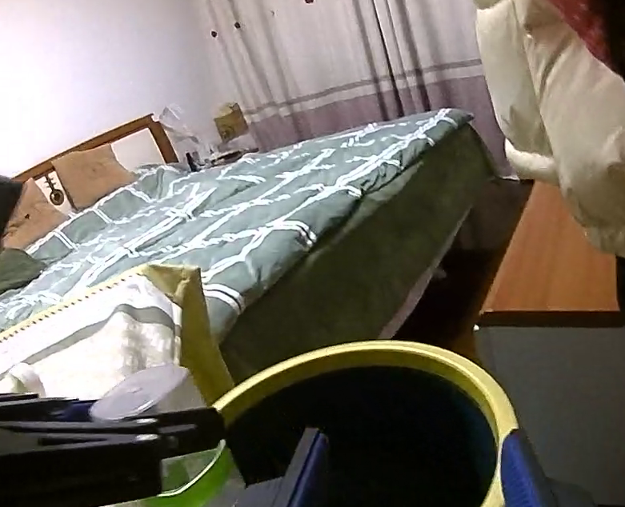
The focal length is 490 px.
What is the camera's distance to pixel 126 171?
2880 millimetres

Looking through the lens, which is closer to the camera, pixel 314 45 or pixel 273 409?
pixel 273 409

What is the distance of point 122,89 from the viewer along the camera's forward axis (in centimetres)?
311.7

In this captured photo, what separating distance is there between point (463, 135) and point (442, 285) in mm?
657

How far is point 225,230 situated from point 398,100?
204.8 centimetres

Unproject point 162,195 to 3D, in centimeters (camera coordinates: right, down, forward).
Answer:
(-82.6, -32.9, 260.7)

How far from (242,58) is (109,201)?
159.8 cm

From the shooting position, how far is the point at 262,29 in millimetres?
3320

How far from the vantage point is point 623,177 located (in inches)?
7.38

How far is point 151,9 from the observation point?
327.3 cm

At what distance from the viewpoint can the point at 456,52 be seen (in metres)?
2.71

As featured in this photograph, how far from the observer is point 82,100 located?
2.88 metres

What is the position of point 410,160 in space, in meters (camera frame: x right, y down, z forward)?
(0.317, -0.316, 1.610)

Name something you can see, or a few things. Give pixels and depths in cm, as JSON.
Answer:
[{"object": "cup", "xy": [187, 487], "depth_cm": 19.6}, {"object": "bin", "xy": [355, 359], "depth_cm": 37.4}]

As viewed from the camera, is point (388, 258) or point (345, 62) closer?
point (388, 258)

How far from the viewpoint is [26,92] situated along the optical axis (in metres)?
2.55

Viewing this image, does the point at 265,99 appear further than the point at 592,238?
Yes

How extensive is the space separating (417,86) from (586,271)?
8.431ft
